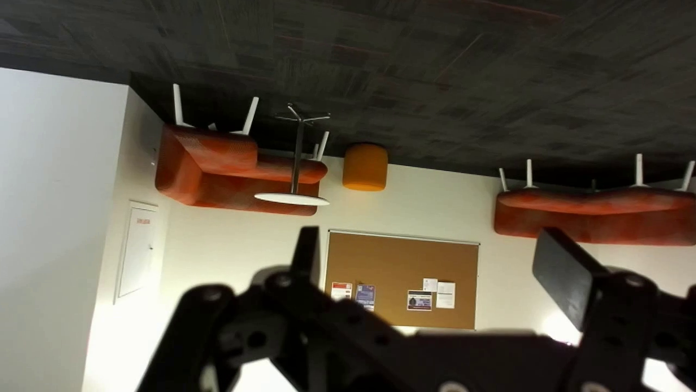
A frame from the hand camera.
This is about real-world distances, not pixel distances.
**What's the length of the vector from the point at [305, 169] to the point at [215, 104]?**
About 106 cm.

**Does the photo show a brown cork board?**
Yes.

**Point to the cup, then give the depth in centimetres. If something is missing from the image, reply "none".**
none

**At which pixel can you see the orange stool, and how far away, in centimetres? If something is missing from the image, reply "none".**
[366, 168], 422 cm

